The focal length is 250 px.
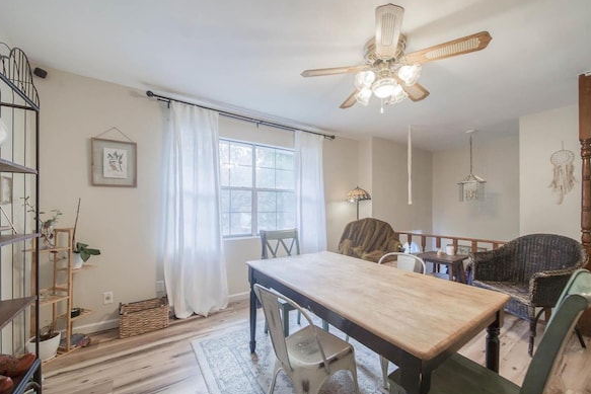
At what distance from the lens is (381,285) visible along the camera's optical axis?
1.47 metres

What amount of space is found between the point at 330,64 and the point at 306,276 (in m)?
1.72

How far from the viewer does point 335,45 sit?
6.05 ft

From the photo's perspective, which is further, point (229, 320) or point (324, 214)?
point (324, 214)

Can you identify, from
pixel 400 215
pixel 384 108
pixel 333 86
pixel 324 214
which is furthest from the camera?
pixel 400 215

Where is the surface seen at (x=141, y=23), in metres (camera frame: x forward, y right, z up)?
(1.69, -1.02, 1.15)

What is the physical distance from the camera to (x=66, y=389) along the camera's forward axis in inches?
64.0

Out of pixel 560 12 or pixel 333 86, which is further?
pixel 333 86

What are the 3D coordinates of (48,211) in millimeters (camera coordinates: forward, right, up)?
(2207, -2162, -129)

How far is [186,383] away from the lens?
5.50 ft

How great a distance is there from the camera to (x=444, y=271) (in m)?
3.78

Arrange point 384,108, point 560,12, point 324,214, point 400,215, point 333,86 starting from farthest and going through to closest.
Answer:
point 400,215 → point 324,214 → point 384,108 → point 333,86 → point 560,12

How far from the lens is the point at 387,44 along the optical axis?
142cm

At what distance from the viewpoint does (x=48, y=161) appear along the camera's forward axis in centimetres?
222

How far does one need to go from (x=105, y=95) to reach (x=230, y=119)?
1228 millimetres

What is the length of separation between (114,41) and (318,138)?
102 inches

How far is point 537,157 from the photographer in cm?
307

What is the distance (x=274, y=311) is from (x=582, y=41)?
9.18 ft

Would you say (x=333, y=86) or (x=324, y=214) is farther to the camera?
(x=324, y=214)

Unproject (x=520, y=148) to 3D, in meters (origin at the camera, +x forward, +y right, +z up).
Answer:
(3.24, 3.00, 0.64)

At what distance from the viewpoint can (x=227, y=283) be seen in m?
3.03

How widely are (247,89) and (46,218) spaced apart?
7.08 feet

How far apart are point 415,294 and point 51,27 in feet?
9.51
